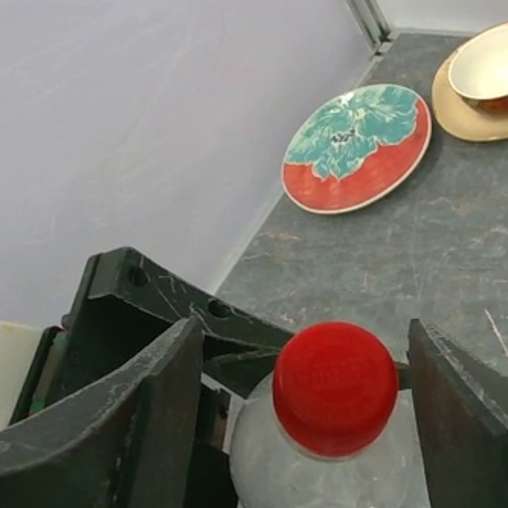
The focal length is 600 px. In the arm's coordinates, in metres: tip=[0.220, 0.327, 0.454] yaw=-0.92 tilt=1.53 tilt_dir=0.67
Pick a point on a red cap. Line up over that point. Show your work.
Red cap: at (334, 389)
Going straight down, the gripper lands at: (311, 338)
Gap right in the image ≈ 0.004 m
Gap up in the image ≈ -0.013 m
Image right, in the arm's axes = (cos(yaw), sin(yaw)) = (cos(-0.92), sin(-0.92)) = (0.606, -0.796)
Image up, in the arm's axes = (-sin(yaw), cos(yaw)) = (0.796, 0.606)
Move = gap right × image right + gap up × image up = 0.004 × (0.606, -0.796) + (-0.013) × (0.796, 0.606) = (-0.008, -0.011) m
Goal = tip + move = (0.220, 0.327) + (-0.008, -0.011) = (0.212, 0.316) m
Distance to move = √((-0.008)² + (-0.011)²) = 0.014 m
Lined up before moving (within 0.02 m)? 0.014 < 0.02, so yes
